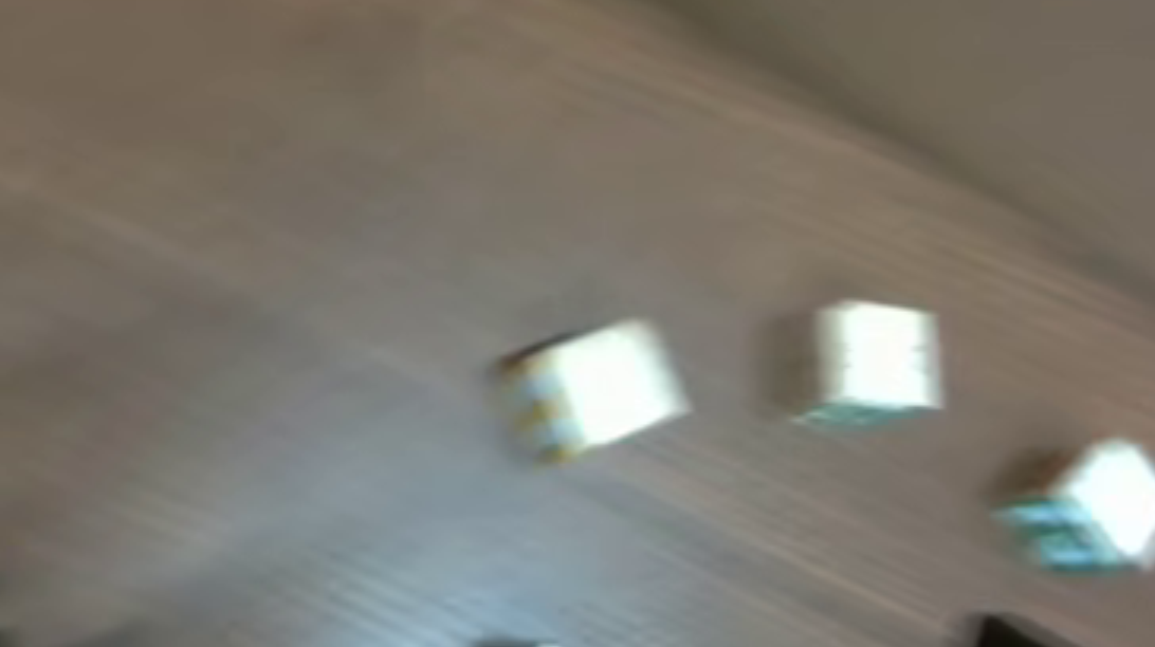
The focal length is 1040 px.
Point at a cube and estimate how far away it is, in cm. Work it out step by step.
Location: (591, 385)
Edge pixels: (574, 338), (612, 439)
Size in the image = √((612 − 574)² + (439 − 338)²) = 108 px
Real size ≈ 2.9 cm
Distance = focal length × real size / size in the image = 1040 × 2.9 / 108 = 27.9 cm
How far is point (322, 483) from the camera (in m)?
0.286
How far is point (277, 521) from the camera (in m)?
0.280
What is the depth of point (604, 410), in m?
0.281
